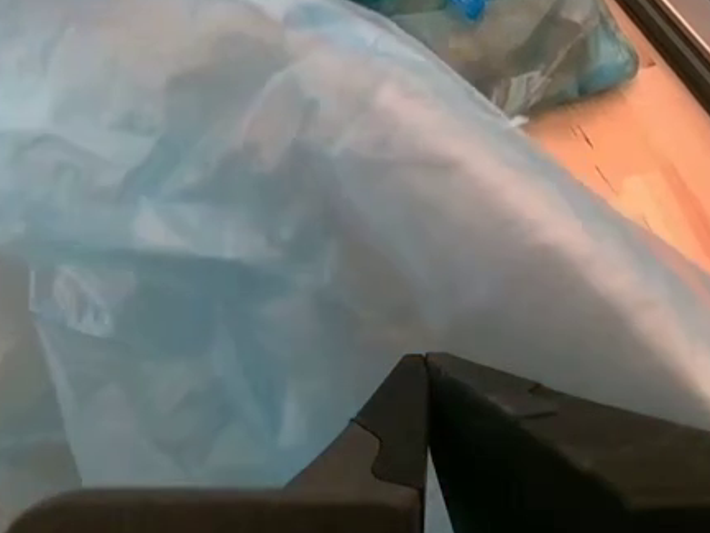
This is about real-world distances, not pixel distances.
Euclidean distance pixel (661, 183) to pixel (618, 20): 192 millimetres.
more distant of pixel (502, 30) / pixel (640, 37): Pixel (640, 37).
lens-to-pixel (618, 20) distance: 501 millimetres.
